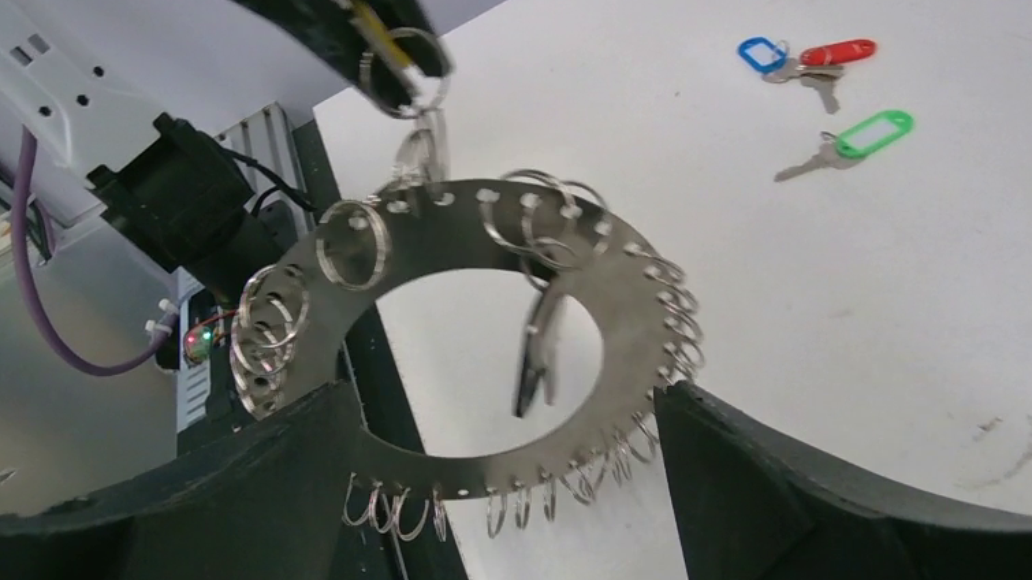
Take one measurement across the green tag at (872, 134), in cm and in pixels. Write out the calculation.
Real size ≈ 5.0 cm
Edge pixels: (838, 152), (910, 115)
Size in the image = √((910 − 838)² + (152 − 115)²) = 81 px
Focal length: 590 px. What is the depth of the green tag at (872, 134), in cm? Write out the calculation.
Distance from the camera = focal length × real size / size in the image = 590 × 5.0 / 81 = 36.4 cm
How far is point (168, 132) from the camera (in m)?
0.37
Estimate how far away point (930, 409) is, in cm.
25.7
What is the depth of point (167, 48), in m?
0.61
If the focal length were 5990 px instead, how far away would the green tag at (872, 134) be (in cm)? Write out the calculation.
Distance from the camera = focal length × real size / size in the image = 5990 × 5.0 / 81 = 369.8 cm
